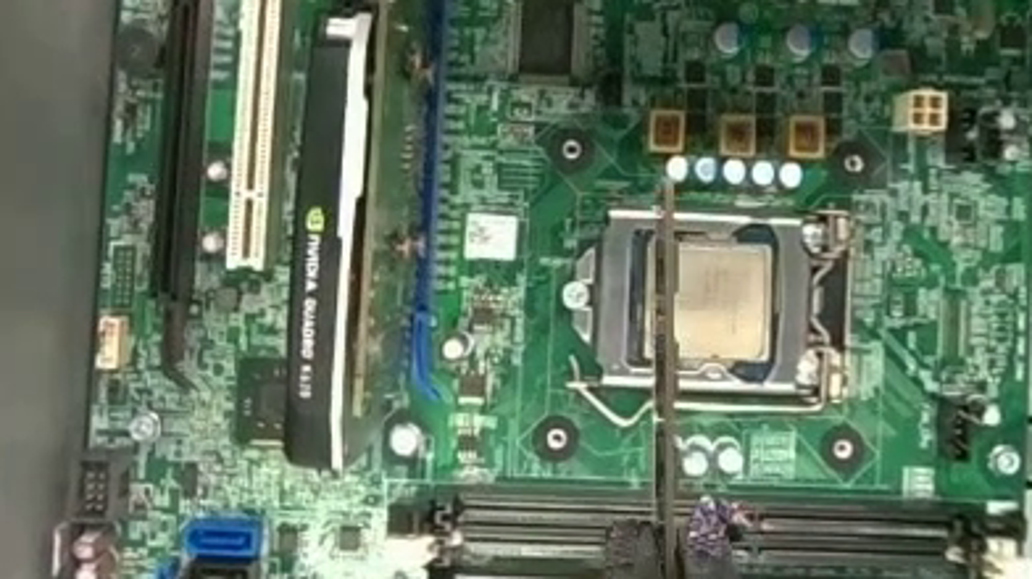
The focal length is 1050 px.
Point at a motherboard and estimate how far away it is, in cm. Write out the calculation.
Position in the image: (322, 490)
Edges: (100, 267), (1028, 299)
Apparent size = √((1028 - 100)² + (299 - 267)²) = 929 px
True size ≈ 24.4 cm
Distance = focal length · true size / apparent size = 1050 · 24.4 / 929 = 27.6 cm
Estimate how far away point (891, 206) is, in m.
0.278
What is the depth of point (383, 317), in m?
0.215
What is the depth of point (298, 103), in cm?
26.9
